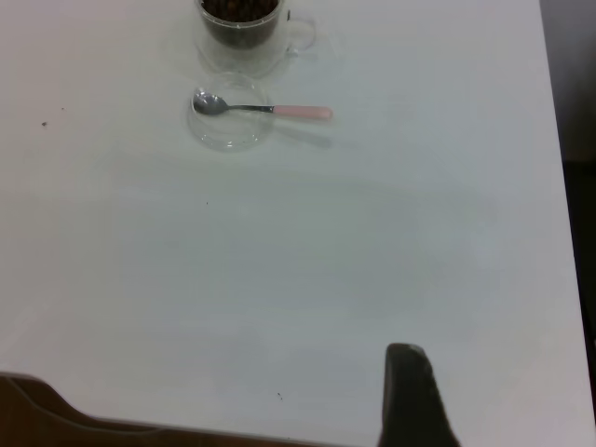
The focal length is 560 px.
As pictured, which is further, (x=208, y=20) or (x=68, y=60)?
(x=68, y=60)

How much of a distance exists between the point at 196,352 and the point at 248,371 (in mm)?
45

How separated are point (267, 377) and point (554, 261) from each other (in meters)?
0.281

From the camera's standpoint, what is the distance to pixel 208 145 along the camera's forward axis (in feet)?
1.843

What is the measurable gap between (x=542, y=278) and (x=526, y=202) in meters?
0.079

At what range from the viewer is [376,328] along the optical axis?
48.5cm

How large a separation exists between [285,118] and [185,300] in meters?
0.215

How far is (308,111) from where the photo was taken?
1.763ft

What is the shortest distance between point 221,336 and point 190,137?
8.13 inches

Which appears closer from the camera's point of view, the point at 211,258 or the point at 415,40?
the point at 211,258

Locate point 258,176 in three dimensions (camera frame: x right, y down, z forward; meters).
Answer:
(-0.034, -0.051, 0.548)

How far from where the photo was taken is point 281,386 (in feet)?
1.513

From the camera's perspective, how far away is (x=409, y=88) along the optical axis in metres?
0.605

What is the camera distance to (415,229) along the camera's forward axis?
20.85 inches

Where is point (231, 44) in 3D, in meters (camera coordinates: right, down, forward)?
(-0.061, -0.183, 0.563)

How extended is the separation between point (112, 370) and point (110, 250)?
107 mm

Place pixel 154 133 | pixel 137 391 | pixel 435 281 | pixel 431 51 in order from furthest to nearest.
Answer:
pixel 431 51
pixel 154 133
pixel 435 281
pixel 137 391

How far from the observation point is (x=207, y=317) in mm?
484

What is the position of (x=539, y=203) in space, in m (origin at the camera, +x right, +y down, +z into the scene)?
(0.236, -0.024, 0.548)

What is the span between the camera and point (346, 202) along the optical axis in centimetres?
54.0

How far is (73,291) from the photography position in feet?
1.606

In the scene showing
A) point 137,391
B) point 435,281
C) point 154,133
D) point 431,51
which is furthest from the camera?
point 431,51

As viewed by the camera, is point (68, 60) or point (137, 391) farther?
point (68, 60)
